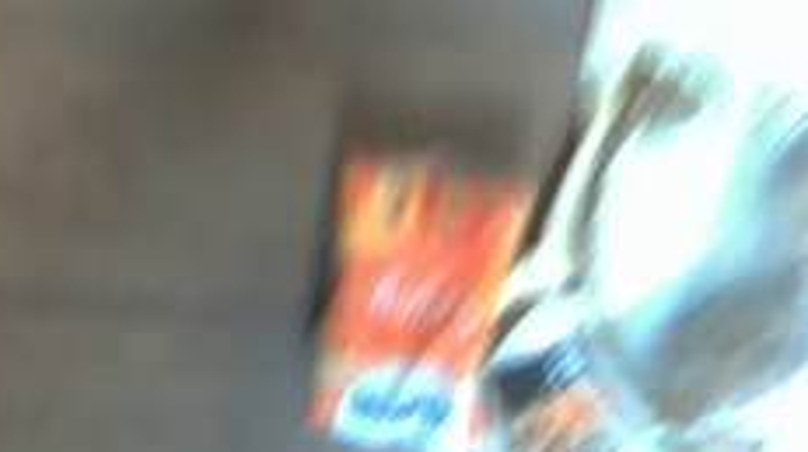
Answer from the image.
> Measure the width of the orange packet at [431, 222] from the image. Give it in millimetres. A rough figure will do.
48 millimeters
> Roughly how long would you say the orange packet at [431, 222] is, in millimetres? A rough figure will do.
87 millimeters
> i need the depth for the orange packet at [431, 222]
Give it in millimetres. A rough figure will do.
323 millimeters
